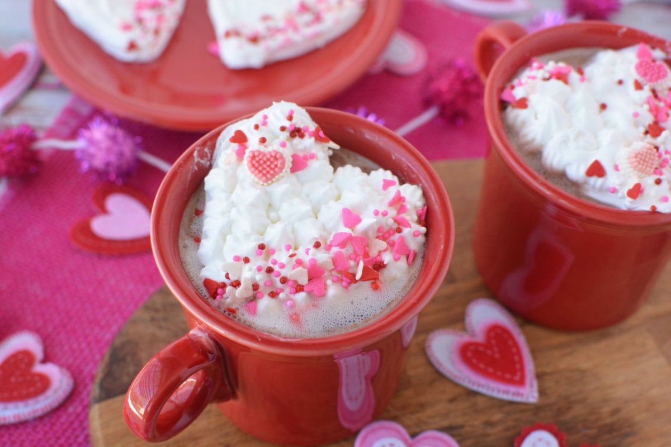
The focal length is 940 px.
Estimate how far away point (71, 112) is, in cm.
41.0
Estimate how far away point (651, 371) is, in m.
0.318
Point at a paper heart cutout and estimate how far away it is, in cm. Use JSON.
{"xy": [486, 355], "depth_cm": 32.2}
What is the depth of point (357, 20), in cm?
42.3
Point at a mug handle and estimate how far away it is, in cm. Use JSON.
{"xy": [175, 386], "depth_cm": 25.8}
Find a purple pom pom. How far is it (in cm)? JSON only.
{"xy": [107, 150], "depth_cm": 37.7}
